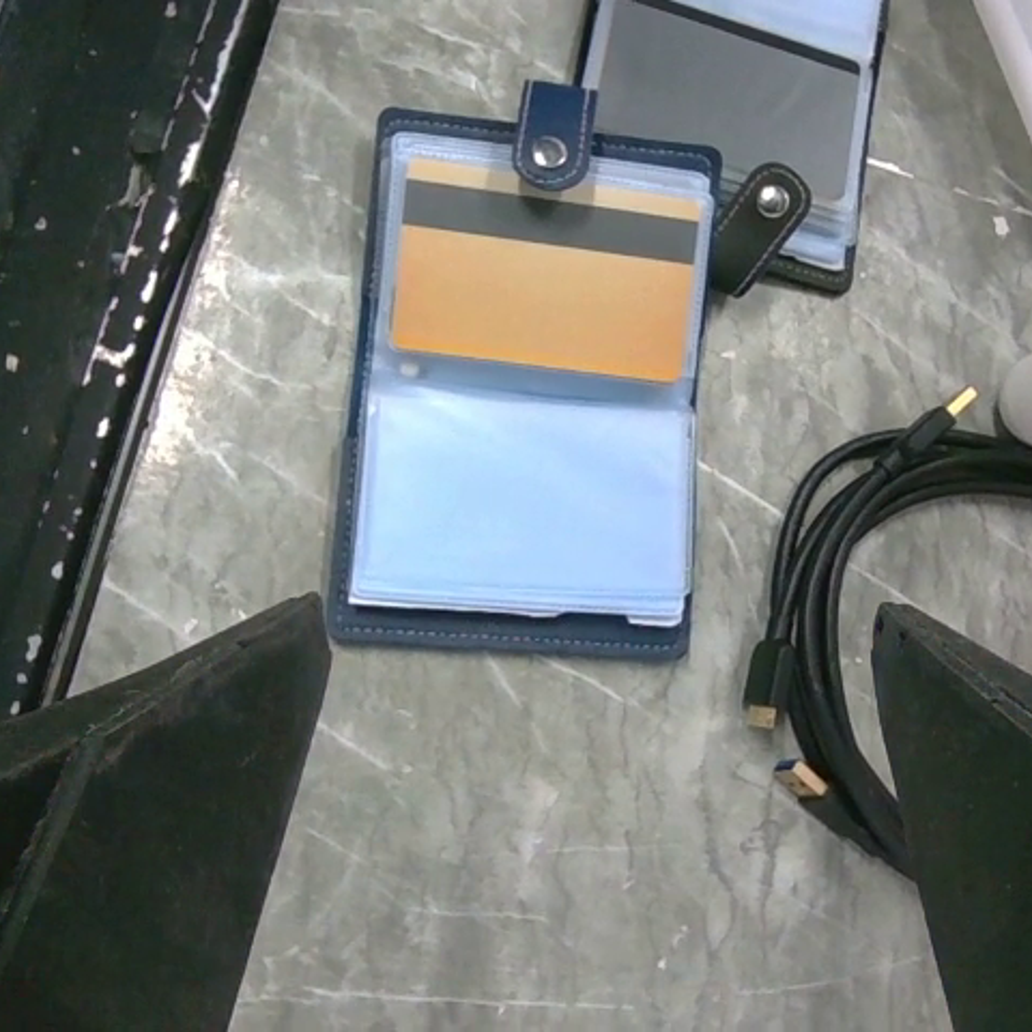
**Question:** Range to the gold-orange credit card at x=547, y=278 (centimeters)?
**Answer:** roughly 27.2 cm

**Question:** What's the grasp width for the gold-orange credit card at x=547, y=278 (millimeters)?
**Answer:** roughly 50 mm

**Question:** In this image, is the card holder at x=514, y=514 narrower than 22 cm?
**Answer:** yes

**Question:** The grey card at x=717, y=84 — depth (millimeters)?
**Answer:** roughly 302 mm

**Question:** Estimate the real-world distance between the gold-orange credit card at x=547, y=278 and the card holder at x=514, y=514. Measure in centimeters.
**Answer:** roughly 7.0 cm

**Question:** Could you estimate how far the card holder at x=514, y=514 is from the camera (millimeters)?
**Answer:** roughly 267 mm

